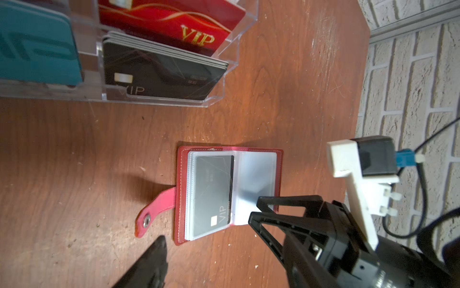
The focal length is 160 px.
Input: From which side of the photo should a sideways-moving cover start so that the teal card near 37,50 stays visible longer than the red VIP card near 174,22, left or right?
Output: right
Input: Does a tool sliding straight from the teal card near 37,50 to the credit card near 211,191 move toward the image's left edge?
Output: no
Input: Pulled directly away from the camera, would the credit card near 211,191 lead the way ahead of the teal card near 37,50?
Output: yes
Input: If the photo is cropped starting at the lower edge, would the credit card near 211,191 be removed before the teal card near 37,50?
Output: yes
